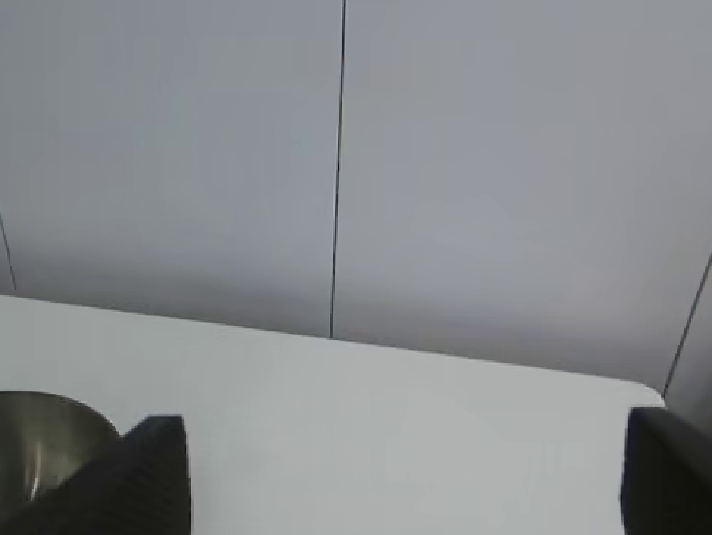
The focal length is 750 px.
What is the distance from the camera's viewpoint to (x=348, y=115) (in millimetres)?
696

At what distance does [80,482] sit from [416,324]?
715 millimetres

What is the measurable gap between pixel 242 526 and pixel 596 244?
0.424m

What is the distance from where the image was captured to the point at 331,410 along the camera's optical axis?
2.292 feet

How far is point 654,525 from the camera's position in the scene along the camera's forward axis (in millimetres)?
107

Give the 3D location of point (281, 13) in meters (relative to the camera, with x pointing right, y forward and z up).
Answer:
(-0.064, 0.656, 0.218)

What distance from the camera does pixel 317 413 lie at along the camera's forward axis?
0.694 meters

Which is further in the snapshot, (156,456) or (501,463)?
(501,463)

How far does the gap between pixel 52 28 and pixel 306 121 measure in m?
0.234

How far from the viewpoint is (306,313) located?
2.678 feet

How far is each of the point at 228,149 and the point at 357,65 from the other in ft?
0.494

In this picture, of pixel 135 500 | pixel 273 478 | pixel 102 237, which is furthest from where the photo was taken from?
pixel 102 237

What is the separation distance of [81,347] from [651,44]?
59.3cm

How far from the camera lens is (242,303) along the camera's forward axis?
81.8 cm

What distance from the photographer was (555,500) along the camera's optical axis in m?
0.622

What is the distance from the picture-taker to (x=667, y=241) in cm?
72.9

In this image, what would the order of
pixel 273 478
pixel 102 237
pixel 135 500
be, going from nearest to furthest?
pixel 135 500 → pixel 273 478 → pixel 102 237

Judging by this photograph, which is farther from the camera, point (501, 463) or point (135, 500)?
point (501, 463)

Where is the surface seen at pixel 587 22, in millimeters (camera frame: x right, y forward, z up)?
(197, 636, 208)

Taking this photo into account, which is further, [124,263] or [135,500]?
[124,263]

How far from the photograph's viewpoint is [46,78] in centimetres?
71.1

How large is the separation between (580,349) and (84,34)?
57.6 cm

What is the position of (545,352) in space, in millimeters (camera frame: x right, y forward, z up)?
(205, 807, -92)
